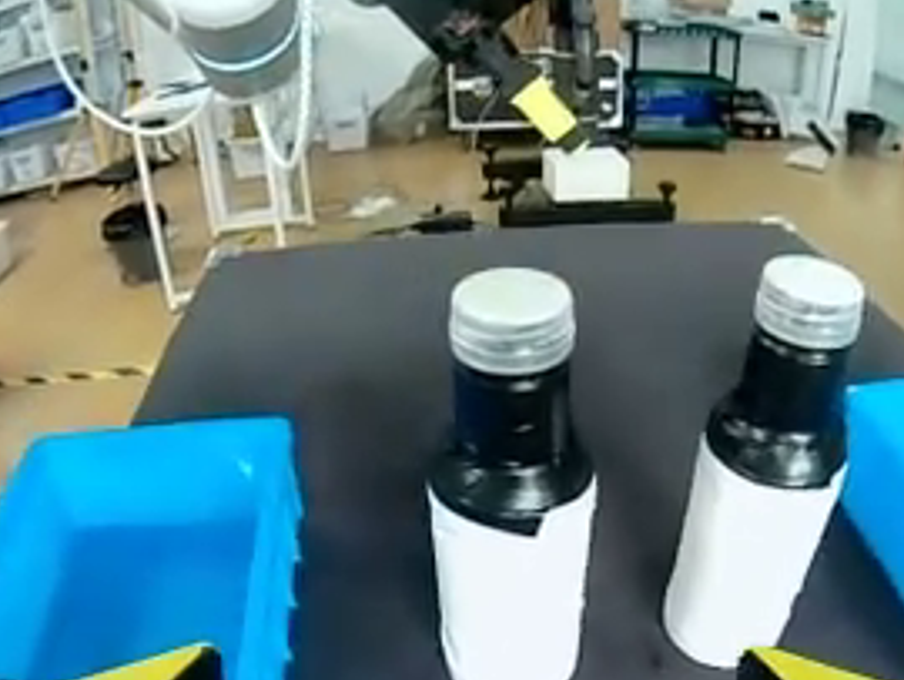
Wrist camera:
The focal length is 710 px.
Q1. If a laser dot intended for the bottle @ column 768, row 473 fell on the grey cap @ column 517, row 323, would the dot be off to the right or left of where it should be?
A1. left

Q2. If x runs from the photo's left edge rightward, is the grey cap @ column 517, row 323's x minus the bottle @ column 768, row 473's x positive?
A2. no

